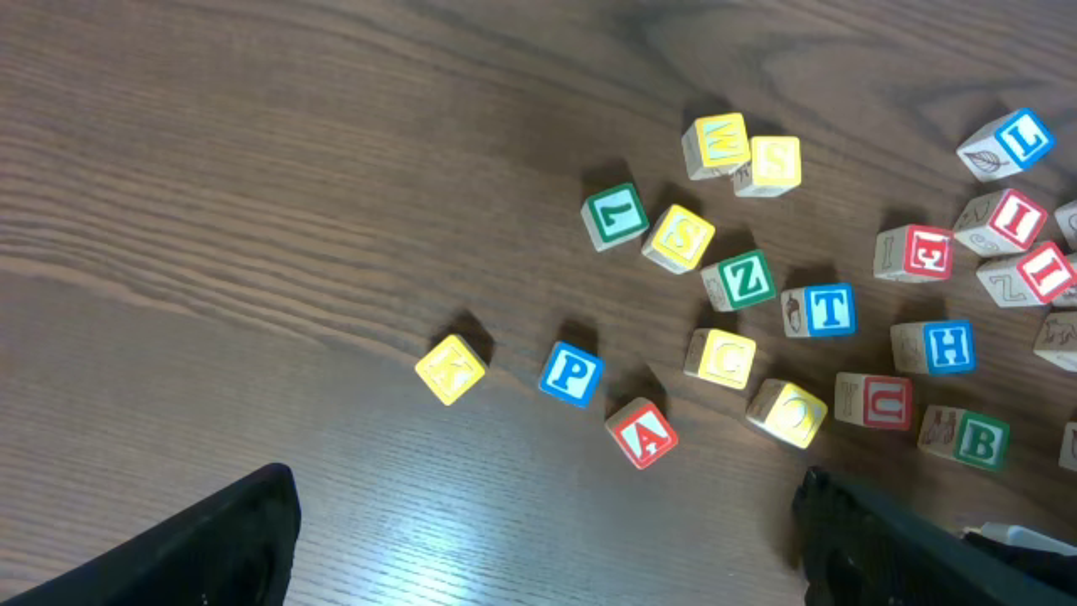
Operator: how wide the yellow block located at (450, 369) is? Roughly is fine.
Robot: 0.03 meters
